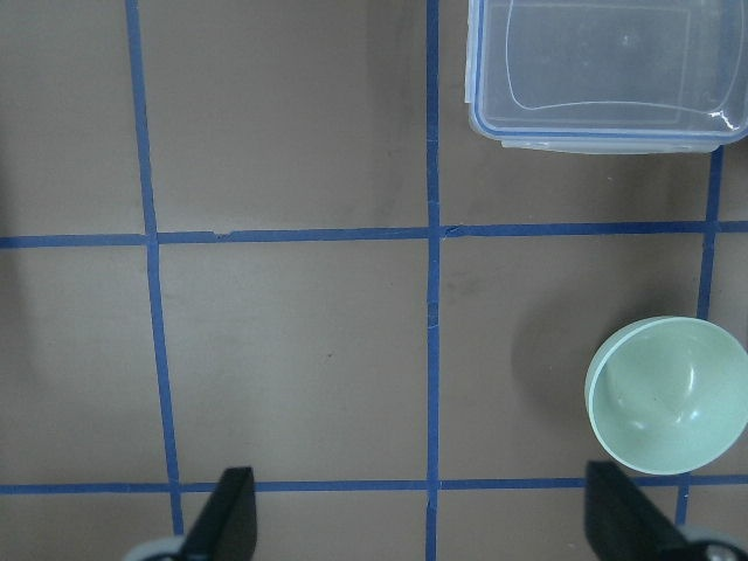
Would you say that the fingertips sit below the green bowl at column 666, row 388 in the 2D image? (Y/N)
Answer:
Y.
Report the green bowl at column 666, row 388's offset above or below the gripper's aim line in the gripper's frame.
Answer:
It's 2.7 inches down.
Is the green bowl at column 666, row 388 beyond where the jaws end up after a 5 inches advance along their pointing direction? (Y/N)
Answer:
Y
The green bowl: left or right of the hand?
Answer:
I'd say right.
